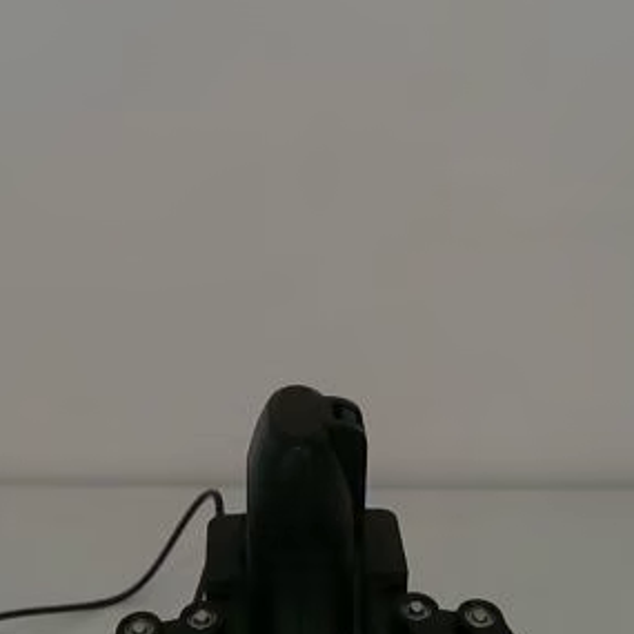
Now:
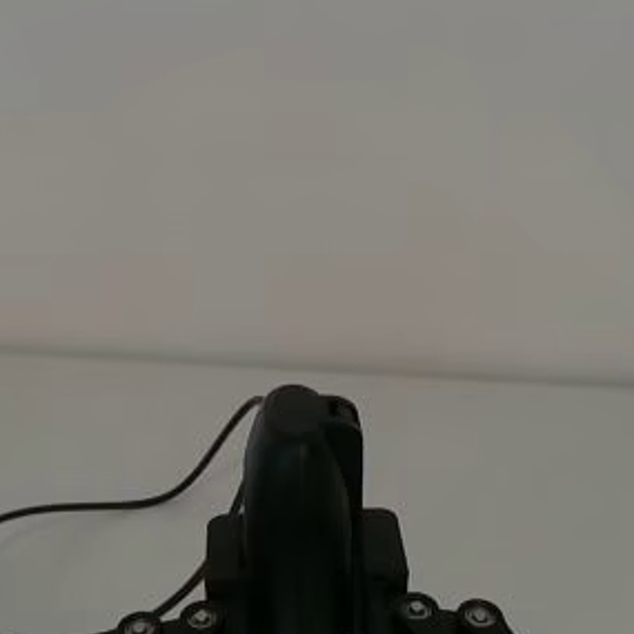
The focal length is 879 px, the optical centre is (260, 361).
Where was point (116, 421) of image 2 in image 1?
[75, 527]
